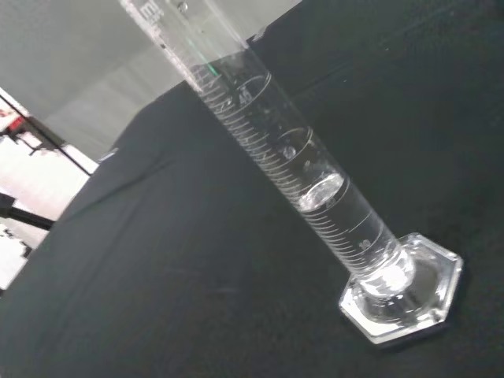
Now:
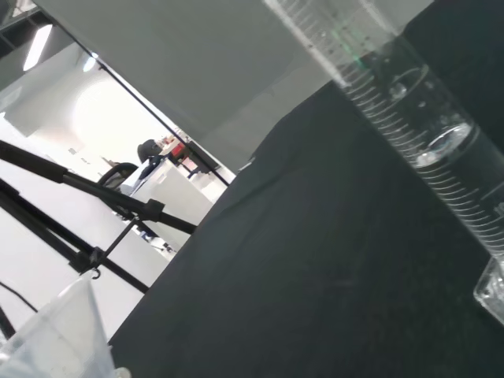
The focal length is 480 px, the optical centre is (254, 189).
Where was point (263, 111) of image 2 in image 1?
[119, 90]
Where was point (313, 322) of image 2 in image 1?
[197, 329]
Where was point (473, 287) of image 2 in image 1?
[337, 297]
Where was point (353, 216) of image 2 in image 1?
[229, 223]
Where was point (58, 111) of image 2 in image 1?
out of view
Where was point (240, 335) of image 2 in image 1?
[120, 344]
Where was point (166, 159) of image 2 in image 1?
[5, 136]
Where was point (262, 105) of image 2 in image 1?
[118, 84]
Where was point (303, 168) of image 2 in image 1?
[174, 166]
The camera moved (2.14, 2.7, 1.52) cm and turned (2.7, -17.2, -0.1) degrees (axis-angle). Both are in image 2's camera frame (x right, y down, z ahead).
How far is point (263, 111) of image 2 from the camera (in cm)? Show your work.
Same point in image 1: (119, 90)
Lens distortion: small
Corrected for the turn = (119, 90) rotated by (-2.7, 17.2, 0.1) degrees = (267, 117)
Shift in y = 117 − 111 = 6 px, too small to triangulate
Depth by eye ≈ 209.5 cm
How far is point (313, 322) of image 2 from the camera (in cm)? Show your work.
Same point in image 1: (197, 329)
Lens distortion: small
Corrected for the turn = (197, 329) rotated by (-2.7, 17.2, 0.1) degrees = (342, 356)
Shift in y = 356 − 322 = 34 px
Pixels from centre = 356 − 189 = 167 px
Depth = (focal length × move down − pixels from centre × move ahead) / shift = (480 × 2.7 − 167 × 1.52) / 34 = (1296 − 253.84) / 34 = 1042.16 / 34 = 30.7 cm
